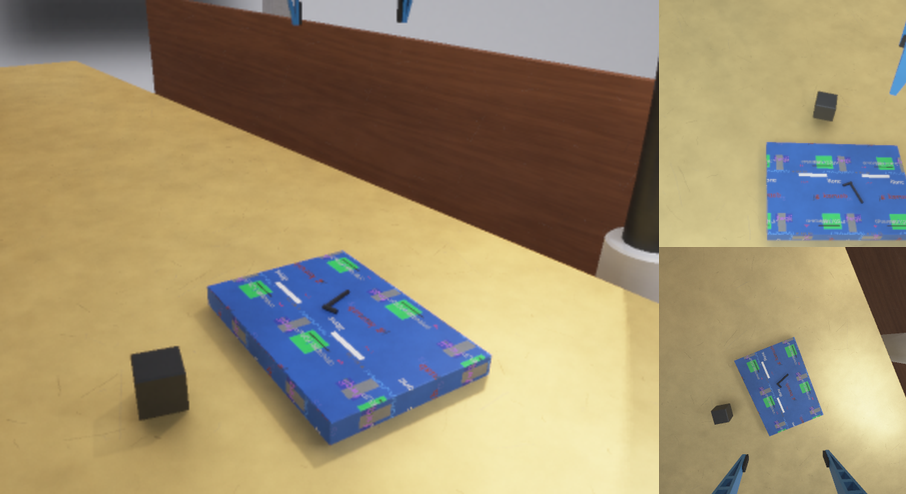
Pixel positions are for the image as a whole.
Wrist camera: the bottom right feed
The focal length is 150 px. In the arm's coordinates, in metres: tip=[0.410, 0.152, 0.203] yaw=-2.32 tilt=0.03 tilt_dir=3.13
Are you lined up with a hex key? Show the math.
Hex key: at (782, 380)
Going straight down, the gripper lands at: (782, 385)
Gap right in the picture ≈ 0.000 m
Gap up in the picture ≈ 0.015 m
Picture right, in the arm's axes = (cos(yaw), sin(yaw)) = (cos(-2.32), sin(-2.32)) = (-0.681, -0.732)
Picture up, in the arm's axes = (-sin(yaw), cos(yaw)) = (0.732, -0.681)
Move = gap right * picture right + gap up * picture up = 0.000 * (-0.681, -0.732) + 0.015 * (0.732, -0.681) = (0.011, -0.010) m
New position = tip + move = (0.410, 0.152) + (0.011, -0.010) = (0.421, 0.142) m
Distance to move = sqrt(0.011^2 + (-0.010)^2) = 0.015 m
Lined up (within 0.02 m)? 0.015 < 0.02, so yes
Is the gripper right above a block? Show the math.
Block: at (722, 414)
Going straight down, the gripper lands at: (782, 385)
Gap right in the picture ≈ -0.142 m
Gap up in the picture ≈ -0.059 m
Picture right, in the arm's axes = (cos(yaw), sin(yaw)) = (cos(-2.32), sin(-2.32)) = (-0.681, -0.732)
Picture up, in the arm's axes = (-sin(yaw), cos(yaw)) = (0.732, -0.681)
Move = gap right * picture right + gap up * picture up = -0.142 * (-0.681, -0.732) + (-0.059) * (0.732, -0.681) = (0.054, 0.144) m
New position = tip + move = (0.410, 0.152) + (0.054, 0.144) = (0.464, 0.296) m
Distance to move = sqrt(0.054^2 + 0.144^2) = 0.154 m
Lined up (within 0.02 m)? 0.154 >= 0.02, so no
